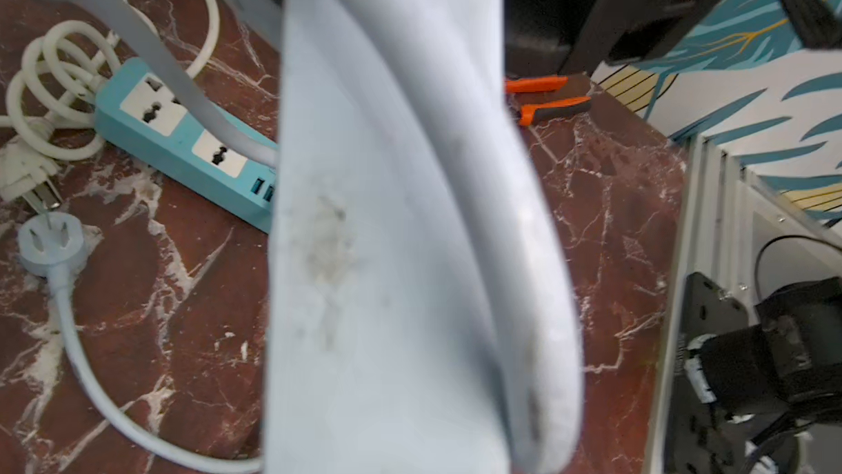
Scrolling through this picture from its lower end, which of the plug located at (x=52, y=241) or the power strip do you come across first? the plug
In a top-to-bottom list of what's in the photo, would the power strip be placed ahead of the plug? yes
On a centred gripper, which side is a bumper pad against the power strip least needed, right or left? right
